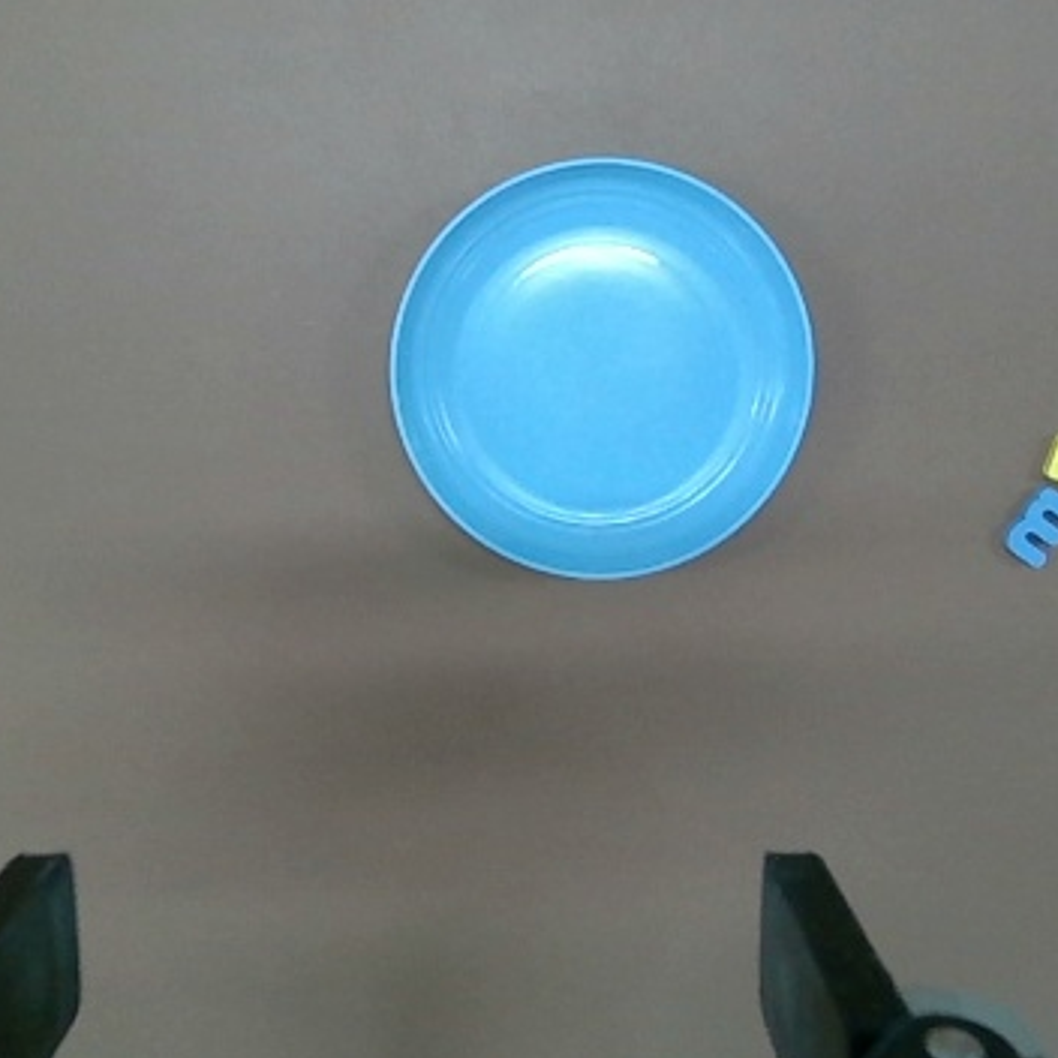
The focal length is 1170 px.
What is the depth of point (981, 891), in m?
0.603
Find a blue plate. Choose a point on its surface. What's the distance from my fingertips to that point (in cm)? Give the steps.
Where the fingertips would meet: at (423, 880), depth ≈ 16.4 cm
Blue plate: at (602, 338), depth ≈ 56.0 cm
Forward = object depth − fingertip depth = 56.0 − 16.4 = 39.6 cm
Right of the fingertips ≈ 6.1 cm
Down from the fingertips ≈ -11.1 cm
Distance = √(forward² + right² + down²) = √(39.6² + 6.1² + (-11.1)²) = 41.6 cm
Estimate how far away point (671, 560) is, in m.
0.556
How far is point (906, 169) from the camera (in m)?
0.553
